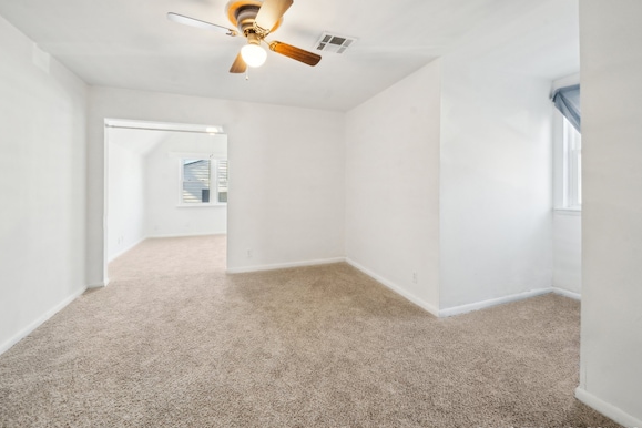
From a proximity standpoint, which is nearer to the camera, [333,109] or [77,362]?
[77,362]

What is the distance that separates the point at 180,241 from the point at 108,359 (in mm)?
4544

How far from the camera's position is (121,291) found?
10.1 ft

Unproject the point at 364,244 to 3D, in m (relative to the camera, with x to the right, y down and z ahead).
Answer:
(0.64, 0.45, 3.80)

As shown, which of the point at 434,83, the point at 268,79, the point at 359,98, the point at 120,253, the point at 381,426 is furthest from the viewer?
the point at 120,253

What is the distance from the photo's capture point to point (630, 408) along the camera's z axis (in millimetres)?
1279

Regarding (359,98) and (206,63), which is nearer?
(206,63)

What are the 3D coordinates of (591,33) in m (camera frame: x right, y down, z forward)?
(1.44, -0.96, 1.35)

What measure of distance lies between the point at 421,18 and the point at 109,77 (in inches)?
129

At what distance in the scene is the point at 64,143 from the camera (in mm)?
2669

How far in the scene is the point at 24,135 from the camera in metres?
2.13

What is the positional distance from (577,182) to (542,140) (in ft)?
2.21

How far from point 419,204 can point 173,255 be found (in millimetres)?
4374

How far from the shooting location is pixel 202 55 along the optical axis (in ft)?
7.81

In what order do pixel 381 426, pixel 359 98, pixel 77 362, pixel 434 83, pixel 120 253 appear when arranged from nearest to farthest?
1. pixel 381 426
2. pixel 77 362
3. pixel 434 83
4. pixel 359 98
5. pixel 120 253

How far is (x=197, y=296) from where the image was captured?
2.93 metres

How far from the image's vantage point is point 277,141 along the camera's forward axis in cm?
390

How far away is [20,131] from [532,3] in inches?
155

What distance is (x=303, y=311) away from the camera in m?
2.58

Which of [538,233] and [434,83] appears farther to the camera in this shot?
[538,233]

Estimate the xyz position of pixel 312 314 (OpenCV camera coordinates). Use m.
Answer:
(-0.09, 0.98, 2.51)

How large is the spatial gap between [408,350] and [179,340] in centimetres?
180

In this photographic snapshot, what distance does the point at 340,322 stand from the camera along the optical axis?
2.36m
